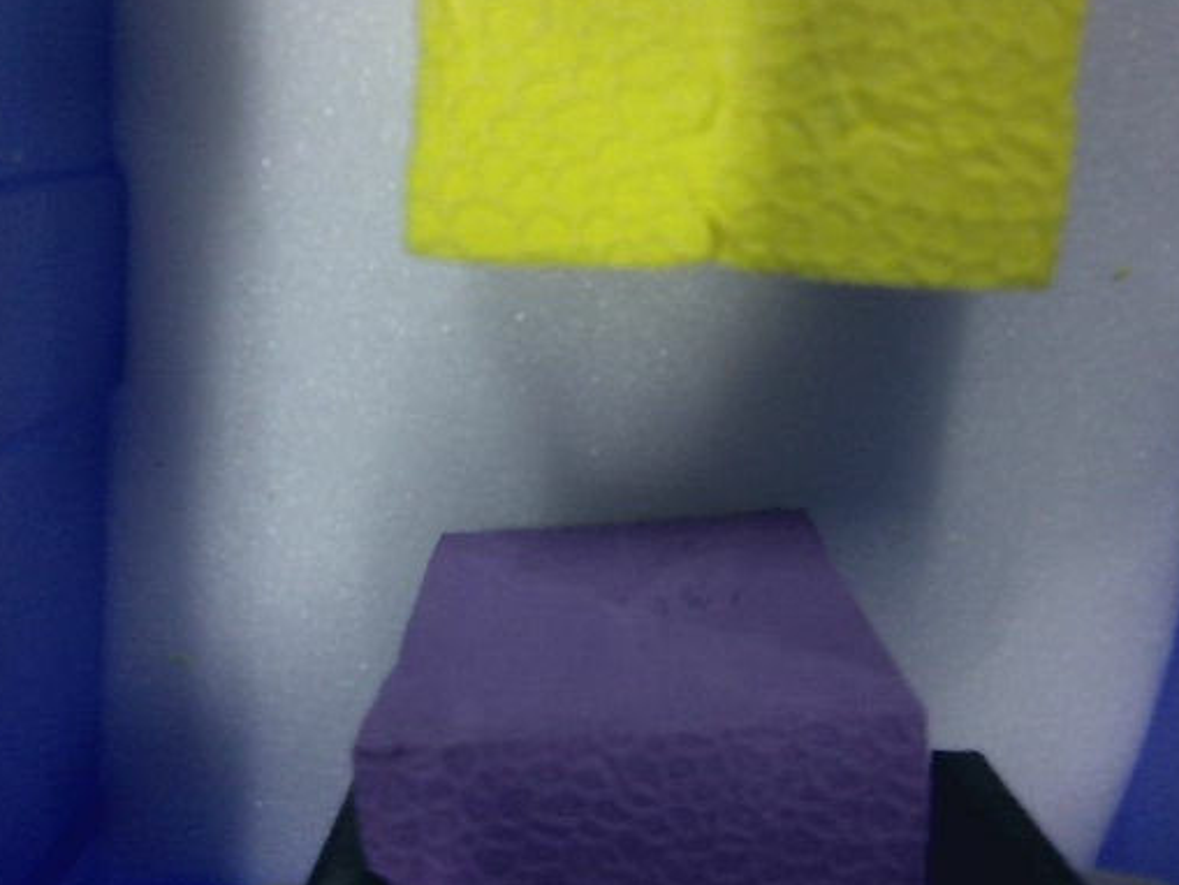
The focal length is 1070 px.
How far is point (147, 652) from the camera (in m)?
0.180
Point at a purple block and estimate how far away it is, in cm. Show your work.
Location: (640, 751)
Edge pixels: (360, 742), (925, 742)
Size in pixels = 925 − 360 = 565 px
True size ≈ 6.0 cm
Depth = focal length × true size ÷ size in pixels = 1070 × 6.0 ÷ 565 = 11.4 cm
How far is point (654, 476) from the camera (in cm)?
16.9
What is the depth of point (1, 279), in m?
0.138
